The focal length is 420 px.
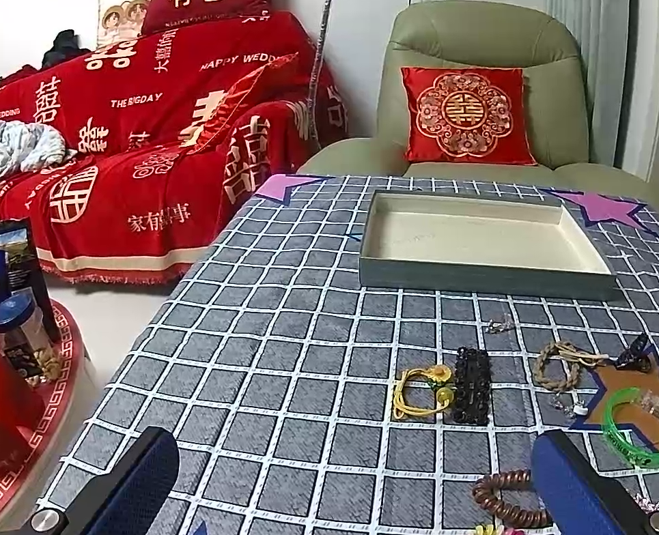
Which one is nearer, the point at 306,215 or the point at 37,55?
the point at 306,215

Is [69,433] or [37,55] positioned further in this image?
[37,55]

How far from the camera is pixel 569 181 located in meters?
1.080

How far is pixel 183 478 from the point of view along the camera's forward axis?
253 mm

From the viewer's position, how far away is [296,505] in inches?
9.29

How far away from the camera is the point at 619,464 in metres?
0.229

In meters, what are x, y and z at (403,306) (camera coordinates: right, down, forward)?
(0.075, 0.038, 0.417)

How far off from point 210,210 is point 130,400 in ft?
3.351

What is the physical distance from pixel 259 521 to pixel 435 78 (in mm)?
1376

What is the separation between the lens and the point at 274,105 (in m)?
1.152

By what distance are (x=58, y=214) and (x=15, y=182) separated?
45.4 cm

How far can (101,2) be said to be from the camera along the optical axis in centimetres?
170.2

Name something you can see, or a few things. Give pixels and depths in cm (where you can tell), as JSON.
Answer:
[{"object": "red-covered sofa", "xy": [130, 137], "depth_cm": 174.7}, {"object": "empty grey tray", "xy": [485, 277], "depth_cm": 41.7}, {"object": "green bangle", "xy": [643, 432]}, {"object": "green armchair", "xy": [478, 48], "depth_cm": 132.1}, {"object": "brown bead bracelet", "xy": [505, 500]}, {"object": "black bracelet", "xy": [471, 386]}]

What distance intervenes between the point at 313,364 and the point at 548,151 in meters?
1.289

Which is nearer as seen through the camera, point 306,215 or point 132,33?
point 306,215

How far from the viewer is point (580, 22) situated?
1.244 m

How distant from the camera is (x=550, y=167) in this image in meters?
1.291

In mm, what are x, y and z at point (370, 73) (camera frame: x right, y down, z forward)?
(182, -926, 1846)
